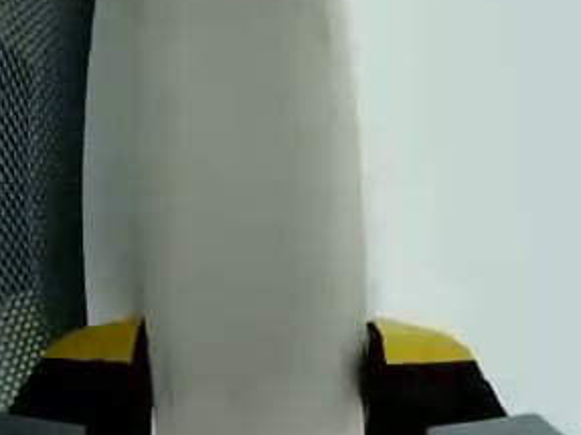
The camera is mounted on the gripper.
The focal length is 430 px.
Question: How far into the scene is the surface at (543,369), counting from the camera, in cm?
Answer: The distance from the camera to the surface at (543,369) is 14.6cm.

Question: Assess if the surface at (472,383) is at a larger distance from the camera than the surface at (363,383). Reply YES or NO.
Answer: NO

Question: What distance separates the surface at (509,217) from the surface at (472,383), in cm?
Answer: The distance of the surface at (509,217) from the surface at (472,383) is about 8.0cm.

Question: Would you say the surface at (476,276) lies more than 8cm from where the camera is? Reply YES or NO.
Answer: YES

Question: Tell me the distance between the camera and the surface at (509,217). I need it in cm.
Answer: The distance between the lens and the surface at (509,217) is 14.2cm.

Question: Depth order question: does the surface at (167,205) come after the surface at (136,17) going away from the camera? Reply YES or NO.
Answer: NO

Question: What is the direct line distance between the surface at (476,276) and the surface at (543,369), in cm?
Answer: As the crow flies, the surface at (476,276) to the surface at (543,369) is 5.8cm.

